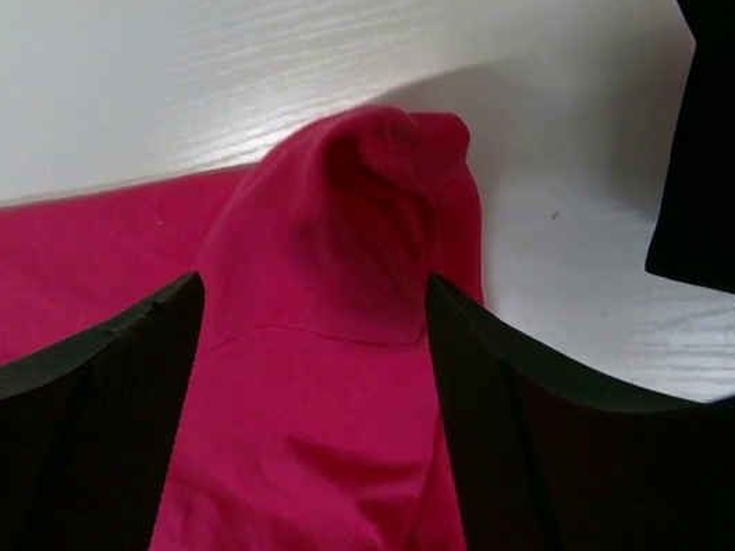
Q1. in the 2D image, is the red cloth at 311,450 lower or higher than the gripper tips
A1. The red cloth at 311,450 is lower in the 2D image.

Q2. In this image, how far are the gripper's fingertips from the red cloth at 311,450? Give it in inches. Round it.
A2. That's about 4 inches.

